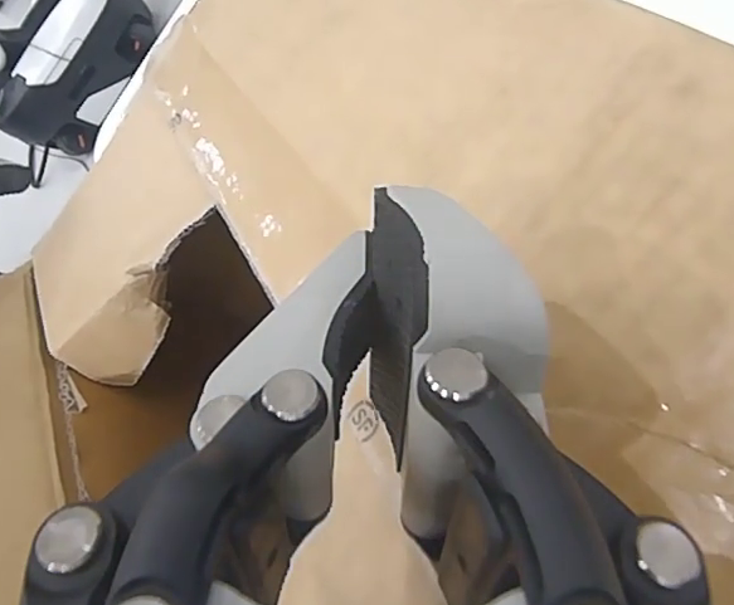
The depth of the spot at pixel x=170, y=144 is 24.2cm.
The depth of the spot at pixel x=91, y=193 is 28.1cm.
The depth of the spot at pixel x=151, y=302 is 23.7cm.
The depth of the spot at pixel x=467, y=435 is 8.0cm.
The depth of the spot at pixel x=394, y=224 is 11.1cm.
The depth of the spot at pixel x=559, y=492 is 7.3cm.
